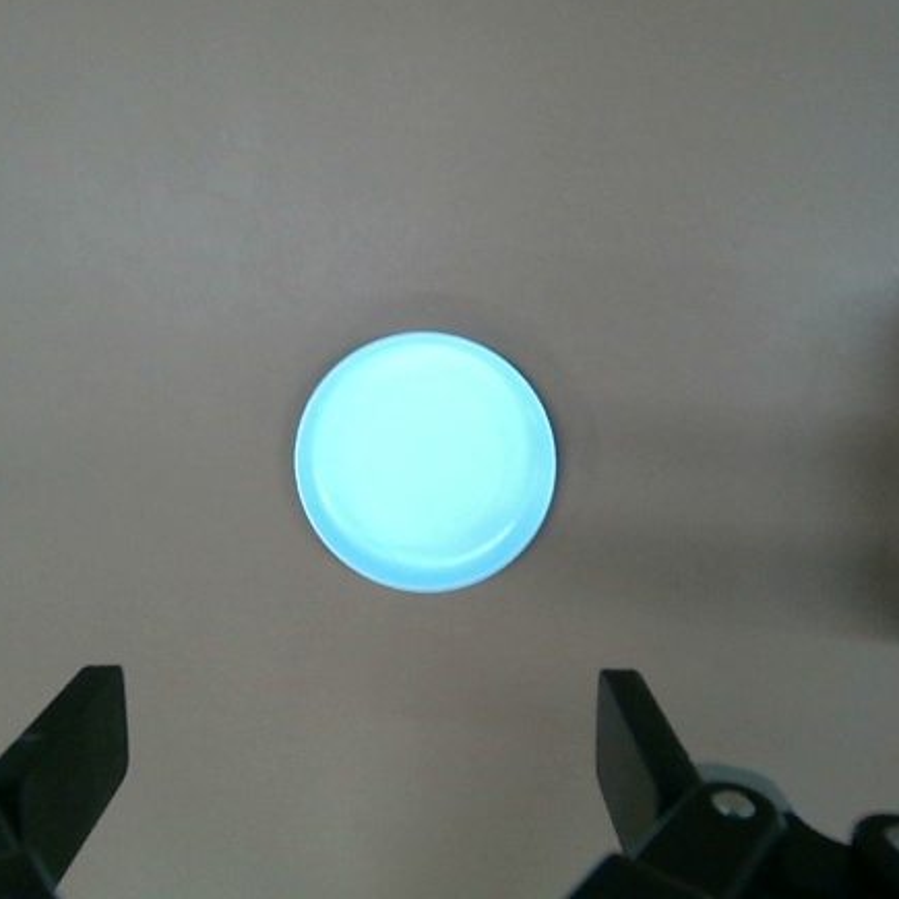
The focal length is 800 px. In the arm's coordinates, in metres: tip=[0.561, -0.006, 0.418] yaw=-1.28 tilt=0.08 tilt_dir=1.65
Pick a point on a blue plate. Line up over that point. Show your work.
Blue plate: pixel (426, 449)
Spot straight below the gripper: (443, 455)
Gap right in the picture ~ -0.012 m
Gap up in the picture ~ 0.005 m
Picture right, in the arm's axes = (cos(yaw), sin(yaw)) = (cos(-1.28), sin(-1.28)) = (0.287, -0.958)
Picture up, in the arm's axes = (-sin(yaw), cos(yaw)) = (0.958, 0.287)
Move = gap right * picture right + gap up * picture up = -0.012 * (0.287, -0.958) + 0.005 * (0.958, 0.287) = (0.001, 0.013) m
Goal = tip + move = (0.561, -0.006) + (0.001, 0.013) = (0.562, 0.007) m
Length of the move = sqrt(0.001**2 + 0.013**2) = 0.013 m
Lined up before the move (within 0.02 m)? 0.013 < 0.02, so yes
